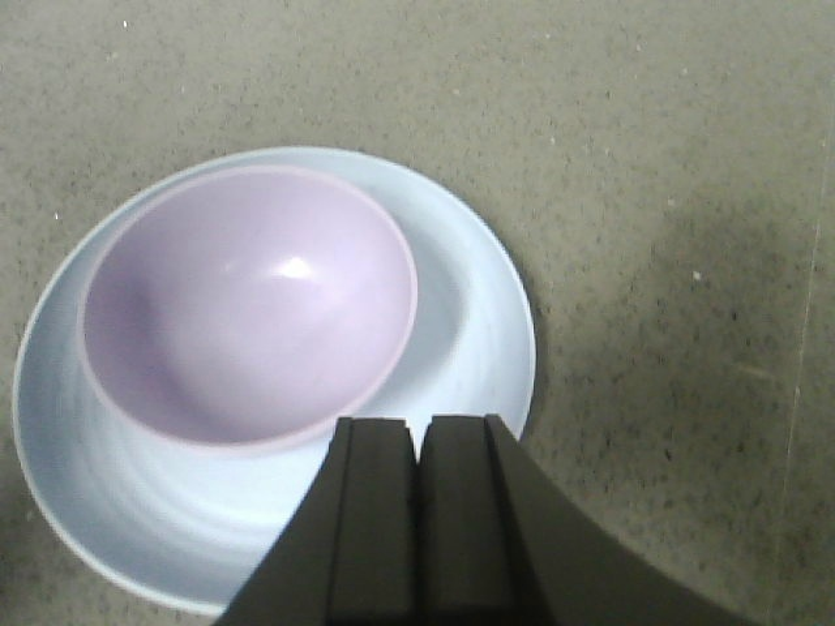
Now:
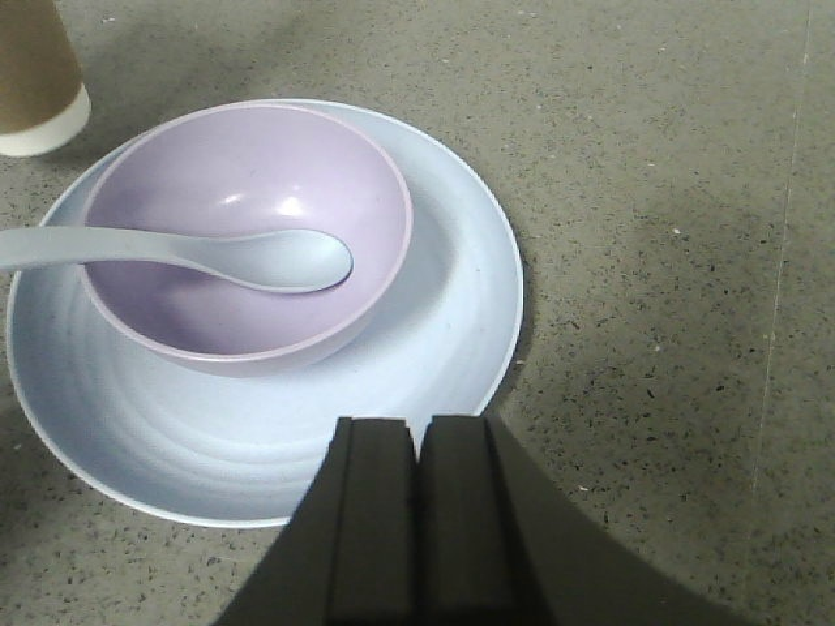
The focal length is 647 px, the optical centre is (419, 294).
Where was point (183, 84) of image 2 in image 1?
[189, 125]
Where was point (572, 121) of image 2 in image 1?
[587, 155]
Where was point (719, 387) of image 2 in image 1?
[741, 450]
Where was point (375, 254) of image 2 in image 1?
[382, 316]
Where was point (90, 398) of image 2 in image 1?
[97, 473]
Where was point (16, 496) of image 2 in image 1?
[27, 573]
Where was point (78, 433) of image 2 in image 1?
[85, 514]
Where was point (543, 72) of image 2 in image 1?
[558, 101]
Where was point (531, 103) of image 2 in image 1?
[545, 136]
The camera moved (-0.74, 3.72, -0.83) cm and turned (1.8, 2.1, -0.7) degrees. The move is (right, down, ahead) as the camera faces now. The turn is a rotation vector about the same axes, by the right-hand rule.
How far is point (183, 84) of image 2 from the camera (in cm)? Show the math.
Match in image 1: (189, 125)
Lens distortion: small
Without the rotation = (189, 125) rotated by (-1.8, -2.1, 0.7) degrees = (166, 141)
Disparity in y = 141 - 84 = 57 px
Pixels from centre = 141 - 294 = -153 px
Depth = (focal length × move down - pixels from centre × move ahead) / disparity = (647 × 3.72 - (-153) × (-0.83)) / 57 = (2406.84 - 126.99) / 57 = 2279.85 / 57 = 40.0 cm
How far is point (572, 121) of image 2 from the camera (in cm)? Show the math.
Match in image 1: (587, 155)
Lens distortion: small
Without the rotation = (587, 155) rotated by (-1.8, -2.1, 0.7) degrees = (562, 179)
Disparity in y = 179 - 121 = 58 px
Pixels from centre = 179 - 294 = -115 px
Depth = (focal length × move down - pixels from centre × move ahead) / disparity = (647 × 3.72 - (-115) × (-0.83)) / 58 = (2406.84 - 95.45) / 58 = 2311.39 / 58 = 39.9 cm
